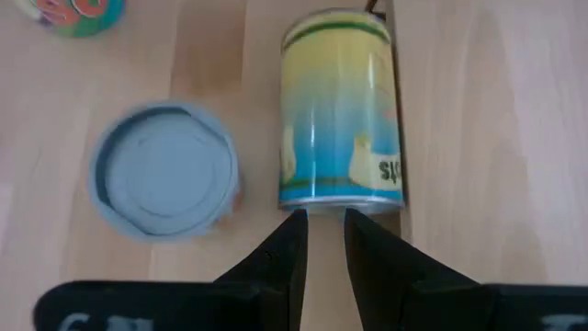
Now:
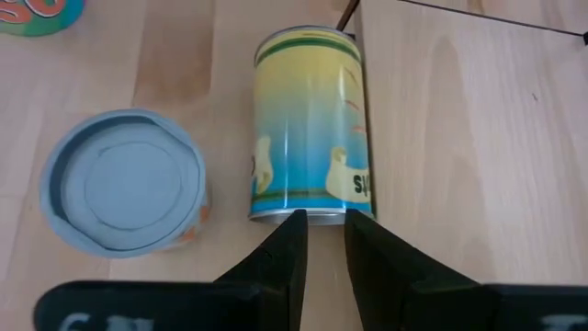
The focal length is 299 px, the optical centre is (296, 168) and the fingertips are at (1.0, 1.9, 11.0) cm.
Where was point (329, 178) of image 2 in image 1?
[352, 165]
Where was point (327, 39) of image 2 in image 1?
[354, 22]
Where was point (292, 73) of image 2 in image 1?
[319, 58]
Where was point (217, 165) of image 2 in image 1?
[249, 154]
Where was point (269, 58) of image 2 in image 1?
[295, 44]
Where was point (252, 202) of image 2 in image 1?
[280, 191]
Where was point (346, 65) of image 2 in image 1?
[375, 48]
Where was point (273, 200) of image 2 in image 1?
[300, 189]
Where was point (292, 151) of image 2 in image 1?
[319, 138]
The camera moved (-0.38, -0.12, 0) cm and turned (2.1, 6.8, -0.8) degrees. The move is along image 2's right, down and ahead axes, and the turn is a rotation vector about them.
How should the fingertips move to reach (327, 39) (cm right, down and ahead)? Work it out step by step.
In image 1: (354, 22)
Lens distortion: small
Without the rotation = (354, 22) rotated by (-2.1, -6.8, 0.8) degrees = (319, 38)
Disparity in x = 319 - 327 = -8 px, too small to triangulate
Depth: about 15.8 cm
Right of the camera = (x - centre x) * depth / focal length = (327 - 296) * 15.8 / 299 = 1.6 cm
Down from the camera = (y - centre y) * depth / focal length = (39 - 168) * 15.8 / 299 = -6.8 cm
From the fingertips = (right, down, depth) - fingertips = (1.6, -6.8, 15.8) - (1.0, 1.9, 11.0) = (0.6, -8.7, 4.8) cm
Would closing now pinch that exact spot? no
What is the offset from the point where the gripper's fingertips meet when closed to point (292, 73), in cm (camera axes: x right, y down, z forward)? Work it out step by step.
In image 1: (319, 58)
Lens distortion: small
Without the rotation = (319, 58) rotated by (-2.1, -6.8, 0.8) degrees = (285, 71)
Disparity in x = 285 - 292 = -7 px, too small to triangulate
Depth: about 15.3 cm
Right of the camera = (x - centre x) * depth / focal length = (292 - 296) * 15.3 / 299 = -0.2 cm
Down from the camera = (y - centre y) * depth / focal length = (73 - 168) * 15.3 / 299 = -4.9 cm
From the fingertips = (right, down, depth) - fingertips = (-0.2, -4.9, 15.3) - (1.0, 1.9, 11.0) = (-1.2, -6.8, 4.3) cm
Would closing now pinch that exact spot? no
